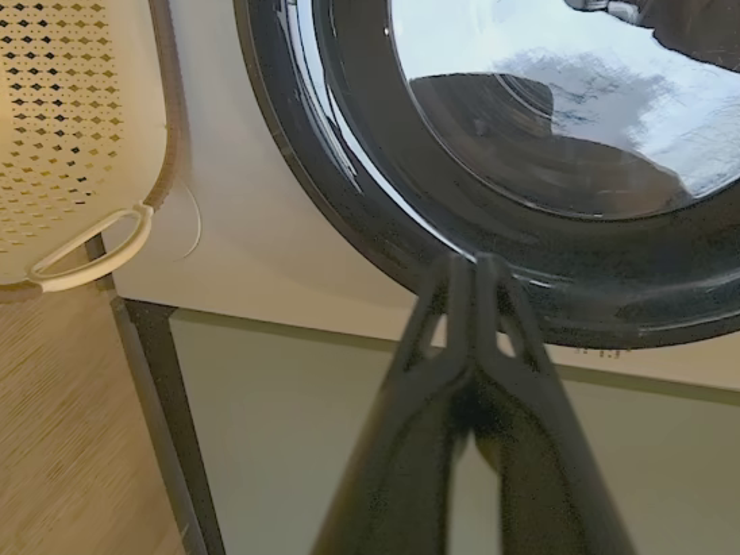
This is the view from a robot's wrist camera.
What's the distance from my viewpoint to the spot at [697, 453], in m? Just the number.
0.545

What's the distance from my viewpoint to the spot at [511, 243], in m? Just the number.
0.476

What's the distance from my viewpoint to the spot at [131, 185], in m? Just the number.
0.530

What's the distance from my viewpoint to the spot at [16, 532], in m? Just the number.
0.670

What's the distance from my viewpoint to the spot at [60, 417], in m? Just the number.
0.698

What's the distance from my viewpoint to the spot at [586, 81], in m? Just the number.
0.431

